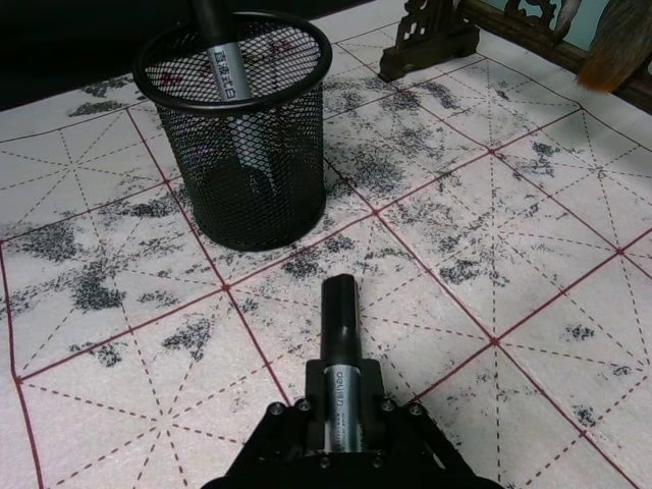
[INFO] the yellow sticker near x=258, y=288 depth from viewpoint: Not visible
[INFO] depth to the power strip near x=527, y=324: No power strip in this image
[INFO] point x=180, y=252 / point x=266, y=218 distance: 5.9 cm
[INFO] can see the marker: Y
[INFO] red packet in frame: N
